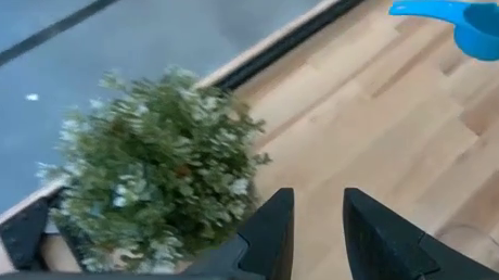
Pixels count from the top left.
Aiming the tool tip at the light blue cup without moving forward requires 18.5 cm right and 5.2 cm up.
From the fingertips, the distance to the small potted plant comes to 16.5 cm.
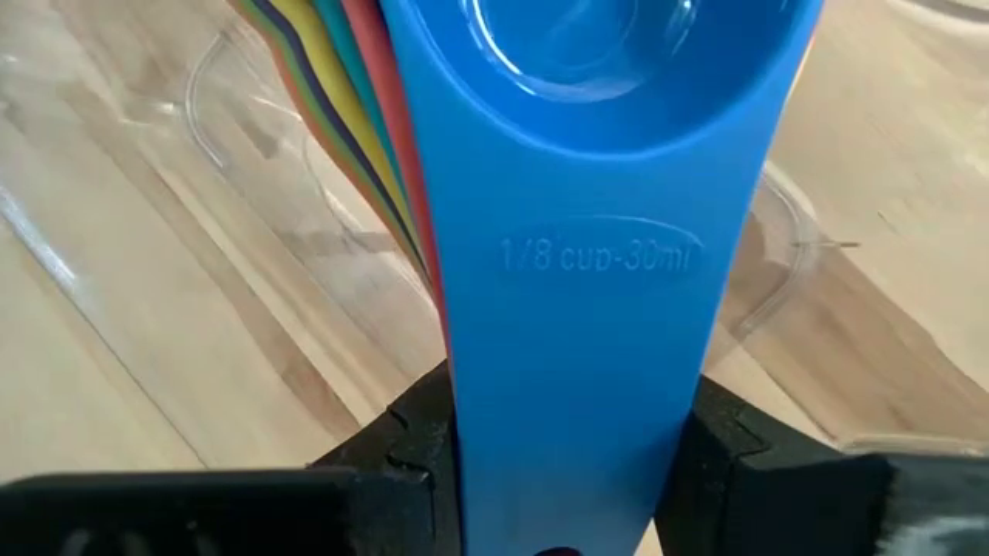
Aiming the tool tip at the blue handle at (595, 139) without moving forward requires 0.0 cm right and 5.0 cm up.
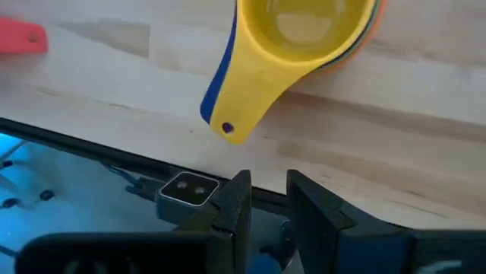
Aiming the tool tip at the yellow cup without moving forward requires 2.0 cm right and 5.5 cm up.
